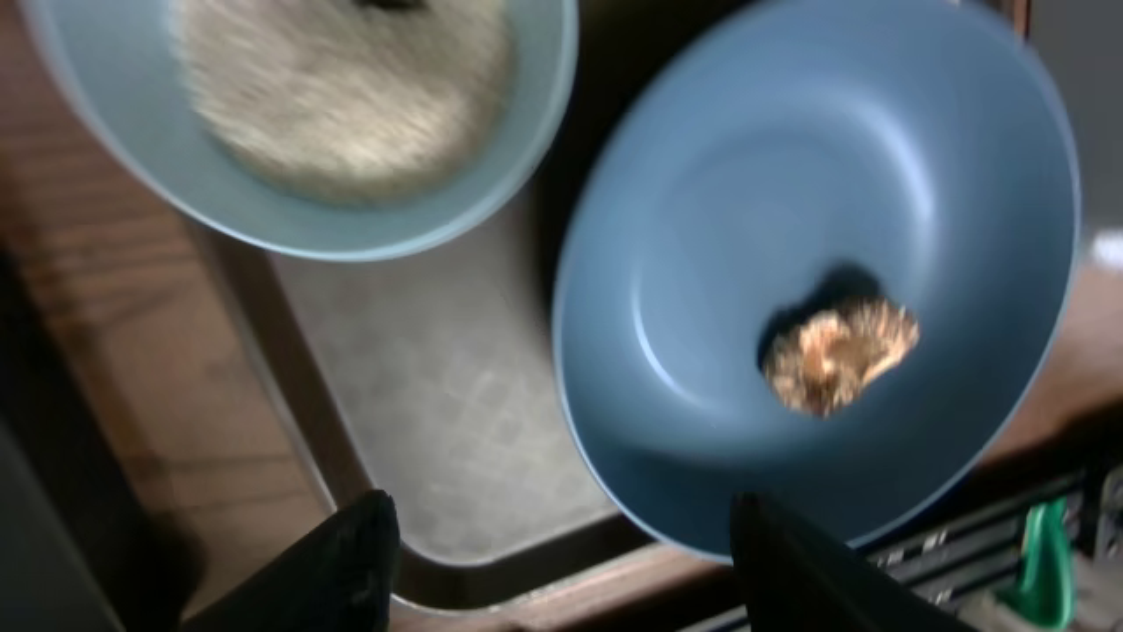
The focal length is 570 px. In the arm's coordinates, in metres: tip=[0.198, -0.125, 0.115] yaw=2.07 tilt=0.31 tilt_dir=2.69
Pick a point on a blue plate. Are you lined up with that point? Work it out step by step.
Blue plate: pixel (825, 195)
Where the gripper would land: (478, 318)
Offset right in the picture: about 0.141 m
Offset up in the picture: about 0.043 m
Picture right, in the arm's axes = (cos(yaw), sin(yaw)) = (cos(2.07), sin(2.07)) = (-0.479, 0.878)
Picture up, in the arm's axes = (-sin(yaw), cos(yaw)) = (-0.878, -0.479)
Move = offset right * picture right + offset up * picture up = 0.141 * (-0.479, 0.878) + 0.043 * (-0.878, -0.479) = (-0.105, 0.103) m
New position = tip + move = (0.198, -0.125) + (-0.105, 0.103) = (0.093, -0.022) m
Length of the move = sqrt((-0.105)^2 + 0.103^2) = 0.147 m
Lined up (within 0.02 m)? 0.147 >= 0.02, so no
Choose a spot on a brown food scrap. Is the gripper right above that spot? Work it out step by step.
Brown food scrap: pixel (841, 353)
Where the gripper would land: (478, 318)
Offset right in the picture: about 0.143 m
Offset up in the picture: about -0.019 m
Picture right, in the arm's axes = (cos(yaw), sin(yaw)) = (cos(2.07), sin(2.07)) = (-0.479, 0.878)
Picture up, in the arm's axes = (-sin(yaw), cos(yaw)) = (-0.878, -0.479)
Move = offset right * picture right + offset up * picture up = 0.143 * (-0.479, 0.878) + (-0.019) * (-0.878, -0.479) = (-0.052, 0.135) m
New position = tip + move = (0.198, -0.125) + (-0.052, 0.135) = (0.146, 0.010) m
Length of the move = sqrt((-0.052)^2 + 0.135^2) = 0.145 m
Lined up (within 0.02 m)? 0.145 >= 0.02, so no
